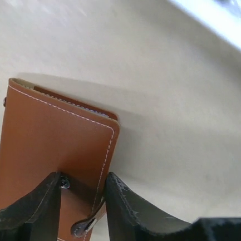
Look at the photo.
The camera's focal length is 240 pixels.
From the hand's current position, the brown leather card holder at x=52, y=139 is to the left.
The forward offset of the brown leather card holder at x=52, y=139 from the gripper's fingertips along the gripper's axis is 2 centimetres.
